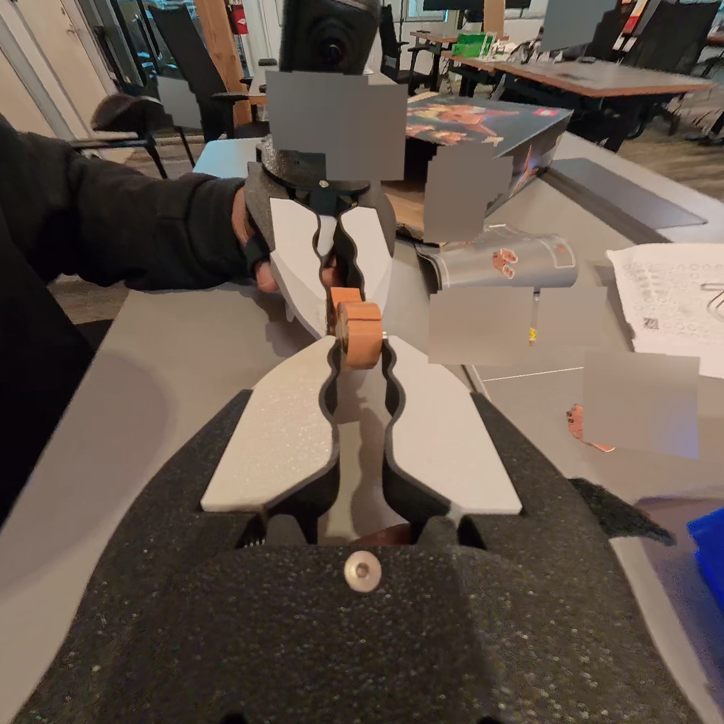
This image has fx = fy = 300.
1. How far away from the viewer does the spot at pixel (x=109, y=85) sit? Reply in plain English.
The distance from the camera to the spot at pixel (x=109, y=85) is 2963 millimetres.
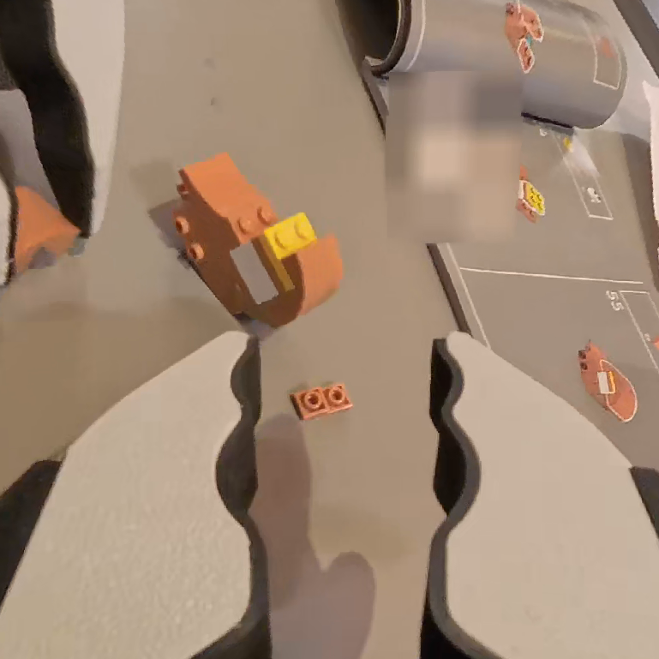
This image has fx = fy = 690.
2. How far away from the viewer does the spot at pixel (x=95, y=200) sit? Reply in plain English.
The distance from the camera to the spot at pixel (x=95, y=200) is 171 millimetres.
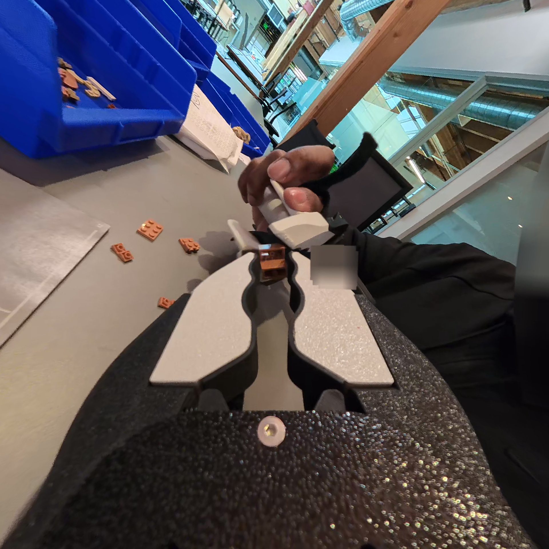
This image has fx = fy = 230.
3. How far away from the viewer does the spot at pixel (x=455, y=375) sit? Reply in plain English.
The distance from the camera to the spot at pixel (x=455, y=375) is 267 millimetres.
